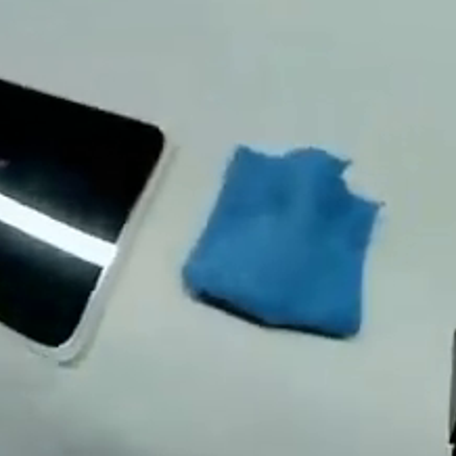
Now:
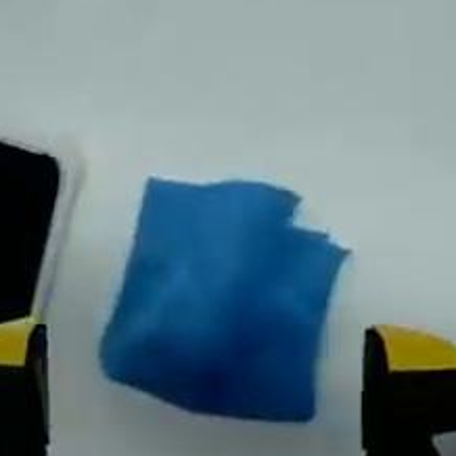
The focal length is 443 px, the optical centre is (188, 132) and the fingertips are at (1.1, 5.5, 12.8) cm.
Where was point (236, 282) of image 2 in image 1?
[305, 217]
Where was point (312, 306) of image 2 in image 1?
[357, 245]
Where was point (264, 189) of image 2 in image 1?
[325, 157]
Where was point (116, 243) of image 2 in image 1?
[204, 191]
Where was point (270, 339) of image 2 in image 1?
[326, 269]
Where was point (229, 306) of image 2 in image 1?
[295, 242]
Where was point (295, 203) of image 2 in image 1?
[345, 167]
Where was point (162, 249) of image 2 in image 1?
[245, 195]
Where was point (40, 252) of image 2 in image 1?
[138, 191]
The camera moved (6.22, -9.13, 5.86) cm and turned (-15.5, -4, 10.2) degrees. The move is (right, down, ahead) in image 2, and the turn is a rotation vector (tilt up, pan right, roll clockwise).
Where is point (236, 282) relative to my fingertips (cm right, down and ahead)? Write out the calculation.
In image 1: (305, 217)
Lens distortion: small
Corrected for the turn = (305, 217) rotated by (15.5, 4, -10.2) degrees = (340, 72)
Shift in y = 72 - 282 = -210 px
Pixels from centre = 72 - 132 = -60 px
Depth = (focal length · move down - pixels from centre · move ahead) / shift = (443 · (-9.13) - (-60) · 5.86) / (-210) = (-4044.59 - (-351.6)) / (-210) = -3692.99 / (-210) = 17.6 cm
Right of the camera ≈ 2.0 cm
Down from the camera ≈ 6.2 cm
From the fingertips = (right, down, depth) - fingertips = (2.0, 6.2, 17.6) - (1.1, 5.5, 12.8) = (0.9, 0.7, 4.8) cm
Would the fingertips close on that exact spot? no
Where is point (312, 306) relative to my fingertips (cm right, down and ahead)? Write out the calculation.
In image 1: (357, 245)
Lens distortion: significant, but it mostly cancels in the depth
Corrected for the turn = (357, 245) rotated by (15.5, 4, -10.2) degrees = (396, 90)
Shift in y = 90 - 306 = -216 px
Pixels from centre = 90 - 132 = -42 px
Depth = (focal length · move down - pixels from centre · move ahead) / shift = (443 · (-9.13) - (-42) · 5.86) / (-216) = (-4044.59 - (-246.12)) / (-216) = -3798.47 / (-216) = 17.6 cm
Right of the camera ≈ 5.4 cm
Down from the camera ≈ 7.5 cm
From the fingertips = (right, down, depth) - fingertips = (5.4, 7.5, 17.6) - (1.1, 5.5, 12.8) = (4.3, 2.0, 4.8) cm
Would the fingertips close on that exact spot? no
